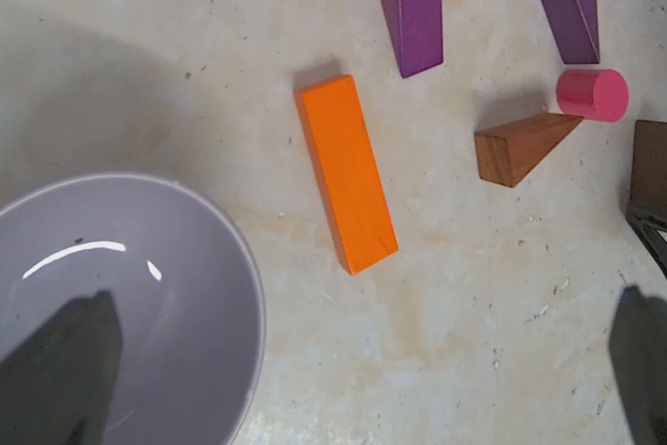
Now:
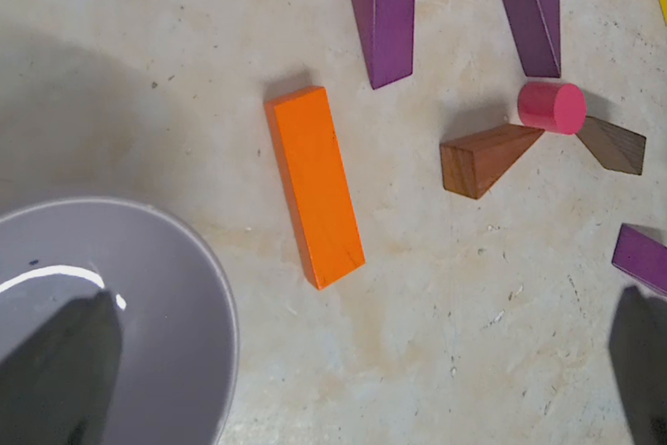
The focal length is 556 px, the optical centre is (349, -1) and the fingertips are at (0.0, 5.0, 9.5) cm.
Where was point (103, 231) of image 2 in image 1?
[138, 208]
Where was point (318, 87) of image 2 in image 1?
[347, 76]
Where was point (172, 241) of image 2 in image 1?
[203, 221]
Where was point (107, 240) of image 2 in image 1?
[142, 217]
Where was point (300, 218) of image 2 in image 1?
[332, 204]
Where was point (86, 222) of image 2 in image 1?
[121, 198]
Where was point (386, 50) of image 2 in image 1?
[414, 39]
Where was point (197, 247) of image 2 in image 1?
[223, 224]
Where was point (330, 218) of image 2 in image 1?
[361, 205]
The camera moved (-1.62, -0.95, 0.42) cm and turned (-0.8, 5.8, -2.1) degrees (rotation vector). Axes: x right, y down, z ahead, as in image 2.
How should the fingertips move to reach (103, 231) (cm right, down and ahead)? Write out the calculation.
Same point in image 1: (138, 208)
Lens distortion: small
Without the rotation = (138, 208) rotated by (0.8, -5.8, 2.1) degrees = (64, 199)
Disparity in x = 64 - 103 = -39 px
Pixels from centre = 64 - 349 = -285 px
Depth = (focal length * move right - pixels from centre * move ahead) / disparity = (556 * (-1.62) - (-285) * 0.42) / (-39) = (-900.72 - (-119.7)) / (-39) = -781.02 / (-39) = 20.0 cm
Right of the camera ≈ -8.9 cm
Down from the camera ≈ 7.8 cm
Offset = (right, down, depth) - fingertips = (-8.9, 7.8, 20.0) - (0.0, 5.0, 9.5) = (-8.9, 2.8, 10.5) cm
Between the fingers? no
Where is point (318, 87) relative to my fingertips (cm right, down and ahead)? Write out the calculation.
Same point in image 1: (347, 76)
Lens distortion: small
Without the rotation = (347, 76) rotated by (0.8, -5.8, 2.1) degrees = (288, 67)
Disparity in x = 288 - 318 = -30 px
Pixels from centre = 288 - 349 = -61 px
Depth = (focal length * move right - pixels from centre * move ahead) / disparity = (556 * (-1.62) - (-61) * 0.42) / (-30) = (-900.72 - (-25.62)) / (-30) = -875.1 / (-30) = 29.2 cm
Right of the camera ≈ -1.6 cm
Down from the camera ≈ 4.3 cm
Offset = (right, down, depth) - fingertips = (-1.6, 4.3, 29.2) - (0.0, 5.0, 9.5) = (-1.6, -0.7, 19.7) cm
Between the fingers? no
